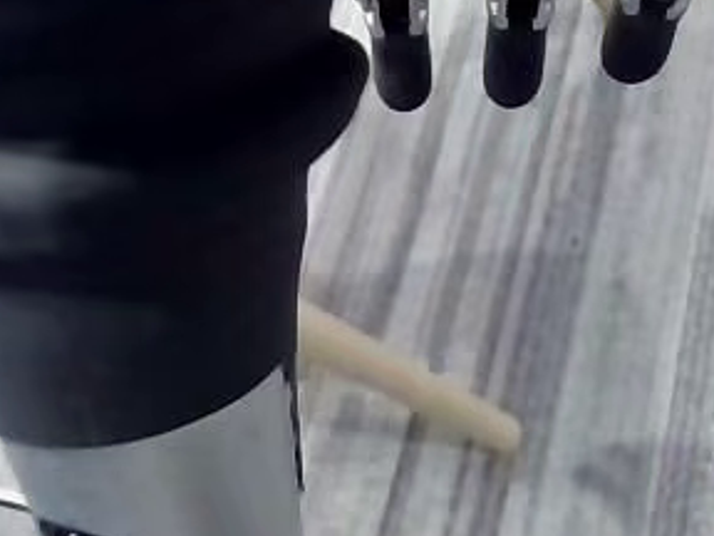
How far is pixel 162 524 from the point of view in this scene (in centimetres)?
6.1

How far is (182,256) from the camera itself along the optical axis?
0.173 feet

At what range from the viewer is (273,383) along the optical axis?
0.209ft

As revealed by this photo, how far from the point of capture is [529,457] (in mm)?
445

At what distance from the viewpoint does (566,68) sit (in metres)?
0.575

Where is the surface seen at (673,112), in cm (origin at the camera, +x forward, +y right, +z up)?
(47.7, 21.0, 10.3)

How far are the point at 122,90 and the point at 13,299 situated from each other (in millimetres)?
16

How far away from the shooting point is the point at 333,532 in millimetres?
555

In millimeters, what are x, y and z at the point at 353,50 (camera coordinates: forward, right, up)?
(60, 0, 17)

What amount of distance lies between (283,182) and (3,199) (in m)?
0.018

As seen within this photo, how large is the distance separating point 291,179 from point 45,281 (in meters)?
0.018

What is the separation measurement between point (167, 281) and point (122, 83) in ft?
0.045

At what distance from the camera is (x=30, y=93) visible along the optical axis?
4.7cm

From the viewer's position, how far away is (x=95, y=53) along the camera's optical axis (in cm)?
4.6

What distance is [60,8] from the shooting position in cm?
4.4

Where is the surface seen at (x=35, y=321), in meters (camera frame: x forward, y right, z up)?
(0.053, -0.022, -0.004)
